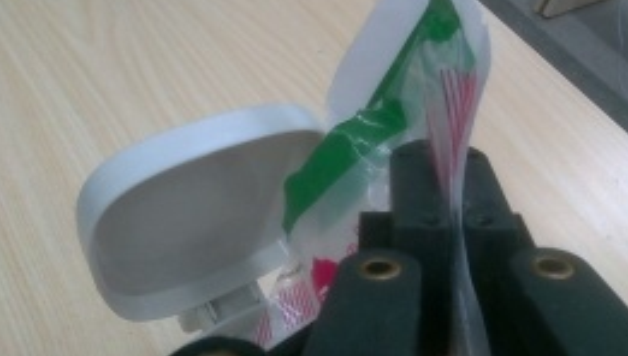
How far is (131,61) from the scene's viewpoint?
38.5cm

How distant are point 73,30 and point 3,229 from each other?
16.3 centimetres

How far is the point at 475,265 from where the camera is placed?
76 mm

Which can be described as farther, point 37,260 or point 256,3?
point 256,3

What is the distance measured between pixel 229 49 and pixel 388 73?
307mm

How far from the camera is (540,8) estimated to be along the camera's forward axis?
5.293ft

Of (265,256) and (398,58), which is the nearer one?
(398,58)

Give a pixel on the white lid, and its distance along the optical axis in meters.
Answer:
[188,208], 0.146 meters

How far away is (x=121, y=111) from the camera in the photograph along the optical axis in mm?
359

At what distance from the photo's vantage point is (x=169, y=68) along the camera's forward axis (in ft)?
1.270

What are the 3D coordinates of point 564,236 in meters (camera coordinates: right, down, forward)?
(0.179, 0.043, 0.356)

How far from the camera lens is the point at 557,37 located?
1599 mm

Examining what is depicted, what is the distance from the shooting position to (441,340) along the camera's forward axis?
0.257ft

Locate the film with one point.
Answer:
[417,63]

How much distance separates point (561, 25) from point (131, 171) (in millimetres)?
1819

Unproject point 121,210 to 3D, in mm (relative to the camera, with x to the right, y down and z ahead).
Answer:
(-45, 7, 130)

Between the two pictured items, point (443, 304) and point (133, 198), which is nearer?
point (443, 304)

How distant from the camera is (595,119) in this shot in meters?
0.435

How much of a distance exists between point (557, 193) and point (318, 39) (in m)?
0.227
